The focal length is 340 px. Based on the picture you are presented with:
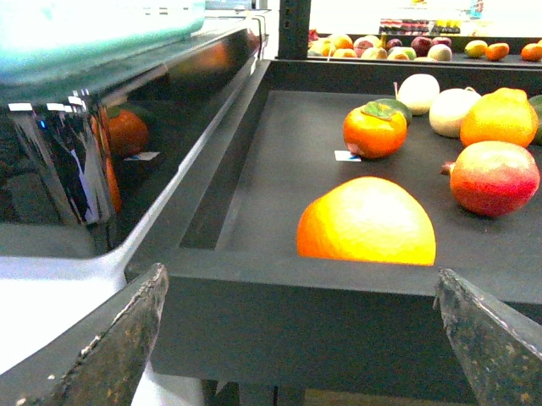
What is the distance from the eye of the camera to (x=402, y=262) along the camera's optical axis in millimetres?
174

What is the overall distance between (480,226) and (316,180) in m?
0.184

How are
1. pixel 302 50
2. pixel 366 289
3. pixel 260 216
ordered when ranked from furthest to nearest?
pixel 302 50, pixel 260 216, pixel 366 289

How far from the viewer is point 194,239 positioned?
218 mm

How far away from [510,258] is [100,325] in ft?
1.050

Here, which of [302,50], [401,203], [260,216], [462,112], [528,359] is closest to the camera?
[528,359]

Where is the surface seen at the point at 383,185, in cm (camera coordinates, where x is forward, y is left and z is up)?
(22.1, -7.4, 1.4)

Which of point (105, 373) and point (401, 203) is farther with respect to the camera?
point (401, 203)

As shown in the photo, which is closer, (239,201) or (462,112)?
(239,201)

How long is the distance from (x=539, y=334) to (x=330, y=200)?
0.154 metres

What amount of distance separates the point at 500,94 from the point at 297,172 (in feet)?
0.969

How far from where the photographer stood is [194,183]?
0.825 feet

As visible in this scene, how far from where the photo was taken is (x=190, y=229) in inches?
8.17

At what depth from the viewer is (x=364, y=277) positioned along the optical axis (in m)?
0.166

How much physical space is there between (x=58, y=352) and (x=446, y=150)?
1.785 ft

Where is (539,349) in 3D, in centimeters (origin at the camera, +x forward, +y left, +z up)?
(6.7, -5.3, -2.8)

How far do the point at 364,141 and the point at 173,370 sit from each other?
0.361 m

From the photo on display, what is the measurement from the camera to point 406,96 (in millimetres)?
620

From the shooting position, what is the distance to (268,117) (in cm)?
63.7

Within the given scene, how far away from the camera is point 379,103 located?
0.465m

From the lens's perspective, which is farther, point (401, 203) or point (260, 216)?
point (260, 216)

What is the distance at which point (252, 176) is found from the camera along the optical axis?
1.411ft

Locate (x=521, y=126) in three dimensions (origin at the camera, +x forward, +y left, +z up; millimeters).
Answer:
(423, -317, 102)
